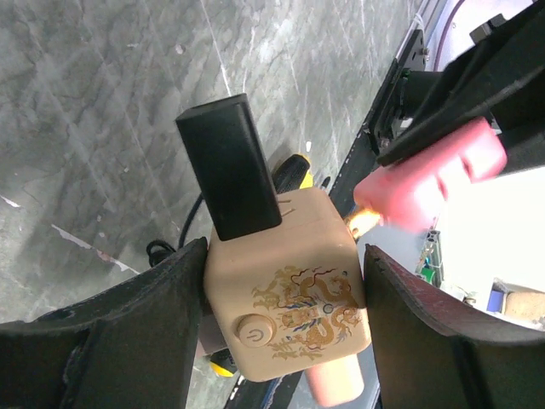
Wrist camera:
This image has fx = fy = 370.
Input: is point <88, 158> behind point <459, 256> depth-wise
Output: No.
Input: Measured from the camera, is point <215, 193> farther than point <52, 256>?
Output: No.
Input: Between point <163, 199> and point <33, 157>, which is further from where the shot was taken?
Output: Point <163, 199>.
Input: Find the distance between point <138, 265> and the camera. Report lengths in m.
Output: 0.223 m.
